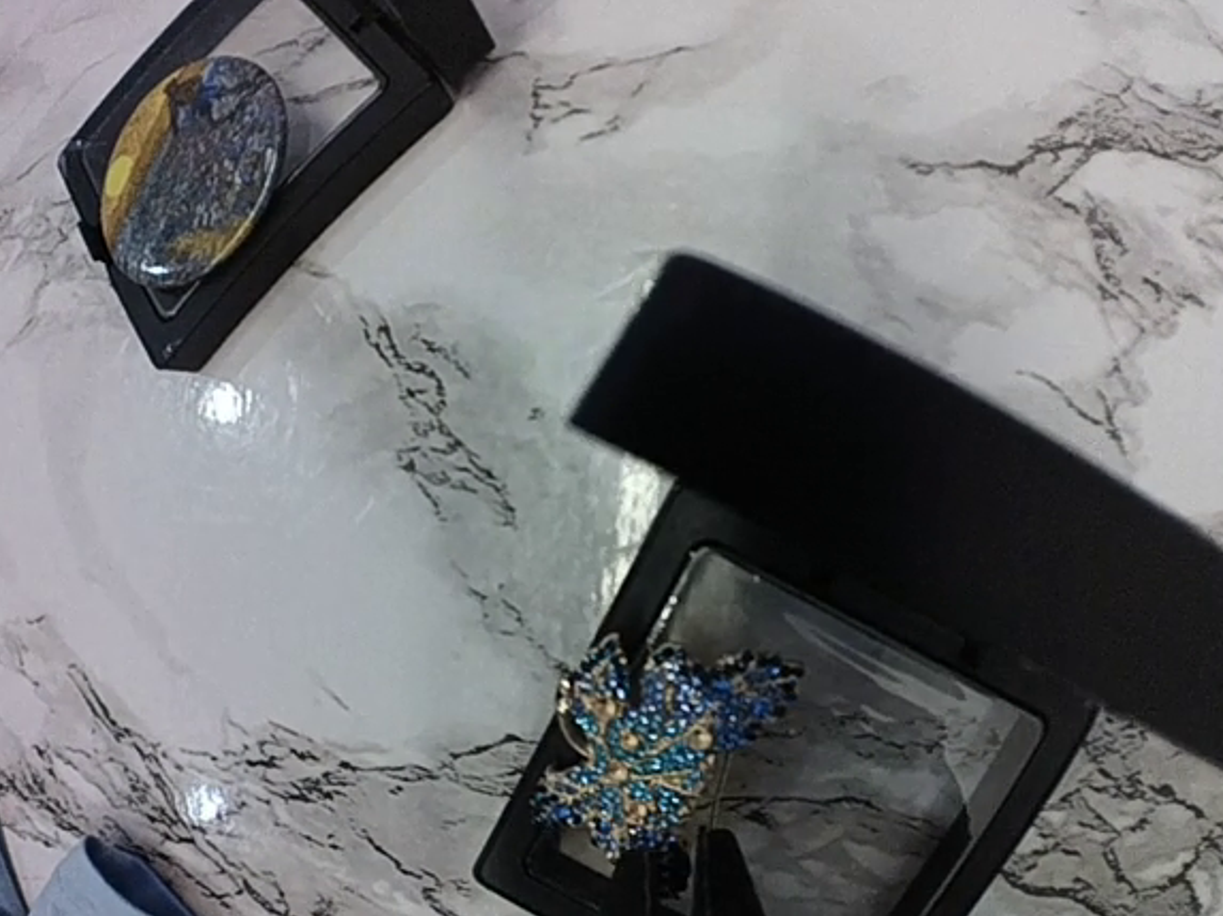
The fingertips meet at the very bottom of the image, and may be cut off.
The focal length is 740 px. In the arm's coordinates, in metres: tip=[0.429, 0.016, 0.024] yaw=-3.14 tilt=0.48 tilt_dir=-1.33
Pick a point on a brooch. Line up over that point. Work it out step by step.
Brooch: pixel (649, 750)
Spot straight below the gripper: (655, 877)
Offset right in the picture ≈ -0.001 m
Offset up in the picture ≈ 0.020 m
Picture right, in the arm's axes = (cos(yaw), sin(yaw)) = (cos(-3.14), sin(-3.14)) = (-1.000, -0.002)
Picture up, in the arm's axes = (-sin(yaw), cos(yaw)) = (0.002, -1.000)
Move = offset right * picture right + offset up * picture up = -0.001 * (-1.000, -0.002) + 0.020 * (0.002, -1.000) = (0.001, -0.020) m
Target = tip + move = (0.429, 0.016) + (0.001, -0.020) = (0.430, -0.004) m
Distance to move = sqrt(0.001^2 + (-0.020)^2) = 0.02002 m
Lined up to begin with (within 0.02 m)? 0.02002 >= 0.02, so no
